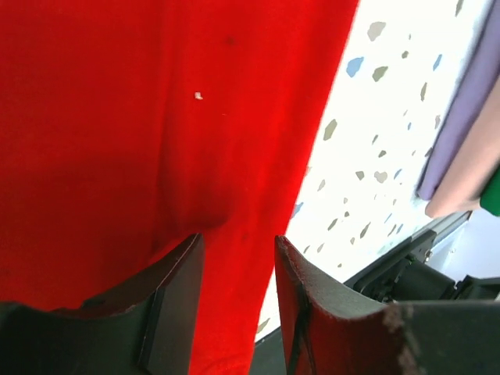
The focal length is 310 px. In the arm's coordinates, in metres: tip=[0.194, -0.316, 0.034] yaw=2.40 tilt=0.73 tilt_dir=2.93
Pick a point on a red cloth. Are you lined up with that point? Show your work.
Red cloth: at (120, 164)
Going straight down, the gripper lands at: (214, 220)
Offset right in the image ≈ -0.041 m
Offset up in the image ≈ 0.044 m
Image right, in the arm's axes = (cos(yaw), sin(yaw)) = (cos(2.40), sin(2.40)) = (-0.737, 0.675)
Image up, in the arm's axes = (-sin(yaw), cos(yaw)) = (-0.675, -0.737)
Move = offset right * image right + offset up * image up = -0.041 * (-0.737, 0.675) + 0.044 * (-0.675, -0.737) = (0.001, -0.060) m
New position = tip + move = (0.194, -0.316) + (0.001, -0.060) = (0.195, -0.376) m
Distance to move = sqrt(0.001^2 + (-0.060)^2) = 0.060 m
Lined up (within 0.02 m)? 0.060 >= 0.02, so no
